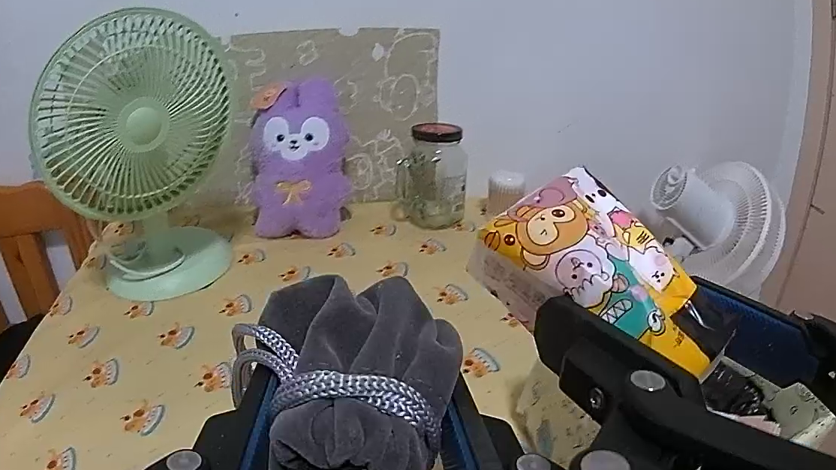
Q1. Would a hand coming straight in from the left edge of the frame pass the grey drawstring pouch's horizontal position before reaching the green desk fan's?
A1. no

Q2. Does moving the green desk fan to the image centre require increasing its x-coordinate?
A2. yes

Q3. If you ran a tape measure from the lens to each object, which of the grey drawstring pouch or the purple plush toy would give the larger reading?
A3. the purple plush toy

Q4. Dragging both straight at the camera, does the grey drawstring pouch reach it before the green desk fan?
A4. yes

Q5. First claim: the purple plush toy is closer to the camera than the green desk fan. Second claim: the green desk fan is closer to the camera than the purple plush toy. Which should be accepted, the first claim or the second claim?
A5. the second claim

